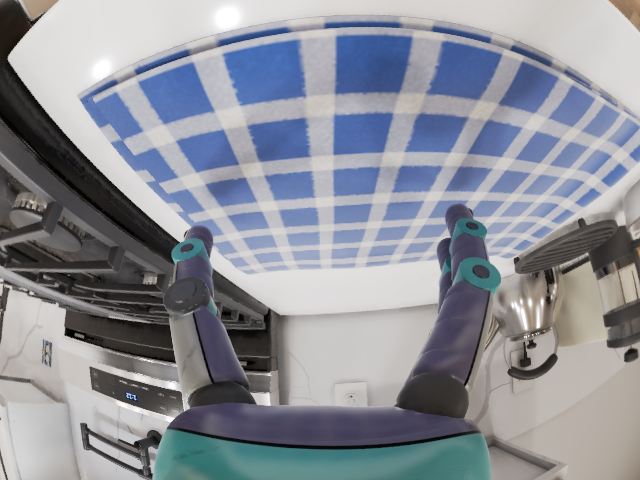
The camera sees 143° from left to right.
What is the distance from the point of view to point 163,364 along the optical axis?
478 millimetres

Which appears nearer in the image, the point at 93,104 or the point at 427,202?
the point at 93,104

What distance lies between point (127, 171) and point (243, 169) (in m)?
0.070

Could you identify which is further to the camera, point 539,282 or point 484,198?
point 539,282

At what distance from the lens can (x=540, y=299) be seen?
331 millimetres

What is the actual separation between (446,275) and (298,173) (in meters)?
0.083

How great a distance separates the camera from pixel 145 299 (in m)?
0.245

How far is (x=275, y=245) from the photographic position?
0.664ft

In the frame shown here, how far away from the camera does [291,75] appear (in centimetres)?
7.1

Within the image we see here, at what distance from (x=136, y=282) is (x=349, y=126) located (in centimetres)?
49.5

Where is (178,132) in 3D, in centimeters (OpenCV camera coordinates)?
(-5.9, -4.5, 8.9)

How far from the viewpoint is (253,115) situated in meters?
0.087

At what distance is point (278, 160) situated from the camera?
113mm

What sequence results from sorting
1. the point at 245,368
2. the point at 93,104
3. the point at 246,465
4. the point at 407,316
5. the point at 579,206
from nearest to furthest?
the point at 246,465, the point at 93,104, the point at 579,206, the point at 245,368, the point at 407,316

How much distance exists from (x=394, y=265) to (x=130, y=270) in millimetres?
396

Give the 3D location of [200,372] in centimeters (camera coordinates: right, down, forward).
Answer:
(-3.0, 3.3, 5.3)

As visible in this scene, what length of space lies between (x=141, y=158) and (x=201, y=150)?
0.103 ft

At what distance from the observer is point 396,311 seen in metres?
0.590

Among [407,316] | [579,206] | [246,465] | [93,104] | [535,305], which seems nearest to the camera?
[246,465]

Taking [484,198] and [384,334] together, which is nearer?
[484,198]

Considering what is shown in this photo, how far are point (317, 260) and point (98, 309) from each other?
0.569m

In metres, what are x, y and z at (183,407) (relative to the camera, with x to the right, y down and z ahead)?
(-0.302, 0.371, 0.425)

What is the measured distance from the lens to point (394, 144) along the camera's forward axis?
10.6cm
